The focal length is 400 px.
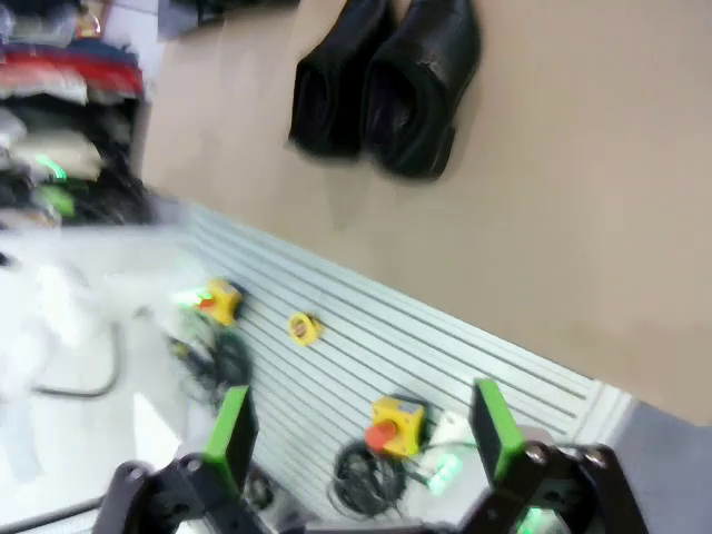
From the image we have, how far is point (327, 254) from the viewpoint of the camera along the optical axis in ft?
1.78

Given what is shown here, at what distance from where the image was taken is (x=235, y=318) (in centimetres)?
91.5

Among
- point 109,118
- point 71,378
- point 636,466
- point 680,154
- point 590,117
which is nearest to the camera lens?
point 680,154

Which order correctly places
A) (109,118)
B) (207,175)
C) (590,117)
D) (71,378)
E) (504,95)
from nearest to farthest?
(590,117), (504,95), (207,175), (109,118), (71,378)

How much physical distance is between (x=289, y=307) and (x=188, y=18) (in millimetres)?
630

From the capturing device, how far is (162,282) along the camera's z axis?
2.868 ft

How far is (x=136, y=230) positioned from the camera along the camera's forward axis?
1923mm

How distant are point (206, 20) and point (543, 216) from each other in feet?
2.45

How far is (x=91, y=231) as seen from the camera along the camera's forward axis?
1765mm

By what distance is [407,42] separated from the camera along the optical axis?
0.34 meters

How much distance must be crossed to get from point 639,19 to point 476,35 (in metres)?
0.18

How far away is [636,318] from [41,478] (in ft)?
8.53

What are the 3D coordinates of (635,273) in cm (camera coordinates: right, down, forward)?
(26.3, -0.1, 31.6)

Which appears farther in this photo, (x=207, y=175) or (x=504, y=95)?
(x=207, y=175)

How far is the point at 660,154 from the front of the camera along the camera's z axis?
28.7 cm

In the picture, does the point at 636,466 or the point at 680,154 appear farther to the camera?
the point at 636,466

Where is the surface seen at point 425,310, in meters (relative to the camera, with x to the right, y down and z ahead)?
(0.107, 0.057, 0.613)

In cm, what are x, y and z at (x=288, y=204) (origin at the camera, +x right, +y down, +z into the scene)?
(-9.9, -10.2, 58.1)

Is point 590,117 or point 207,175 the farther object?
point 207,175

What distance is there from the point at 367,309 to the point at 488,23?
0.48 m

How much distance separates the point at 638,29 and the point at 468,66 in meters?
0.19

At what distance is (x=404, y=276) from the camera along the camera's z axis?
47.4 centimetres

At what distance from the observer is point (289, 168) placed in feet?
1.89
